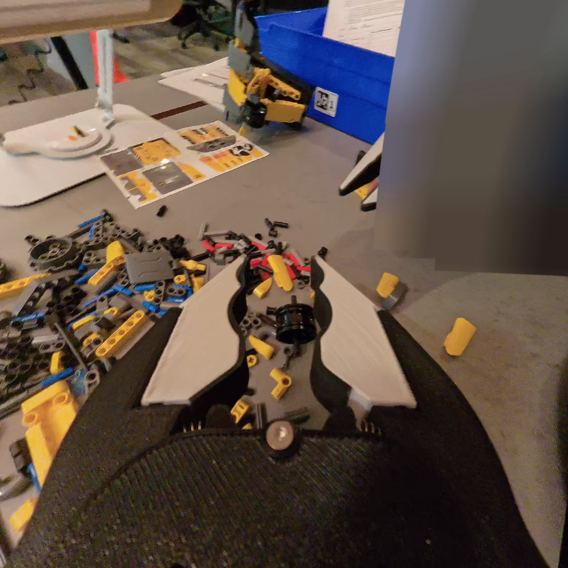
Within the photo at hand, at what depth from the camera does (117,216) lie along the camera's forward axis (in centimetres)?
25.2

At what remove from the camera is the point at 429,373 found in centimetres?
7.0

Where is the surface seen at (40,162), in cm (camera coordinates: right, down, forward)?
(-29.6, -14.8, 29.0)

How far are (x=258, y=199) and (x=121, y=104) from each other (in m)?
0.334

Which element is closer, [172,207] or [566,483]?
[566,483]

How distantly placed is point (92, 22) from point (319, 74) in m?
0.277

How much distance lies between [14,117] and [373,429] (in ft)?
1.895

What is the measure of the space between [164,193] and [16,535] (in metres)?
0.280

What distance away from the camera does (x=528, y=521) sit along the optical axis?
0.136 m

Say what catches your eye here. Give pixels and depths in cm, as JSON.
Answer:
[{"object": "black wheel hub", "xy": [294, 326], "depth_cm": 16.4}]

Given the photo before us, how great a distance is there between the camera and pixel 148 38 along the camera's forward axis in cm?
302.2

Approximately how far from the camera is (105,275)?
202mm

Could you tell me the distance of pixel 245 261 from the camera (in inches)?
5.09

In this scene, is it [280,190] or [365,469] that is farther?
[280,190]

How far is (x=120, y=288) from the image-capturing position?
0.198 metres

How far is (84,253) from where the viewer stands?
0.701 ft

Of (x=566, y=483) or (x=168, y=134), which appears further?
(x=168, y=134)

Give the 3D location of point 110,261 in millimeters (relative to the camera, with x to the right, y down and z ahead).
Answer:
(-146, -19, 200)
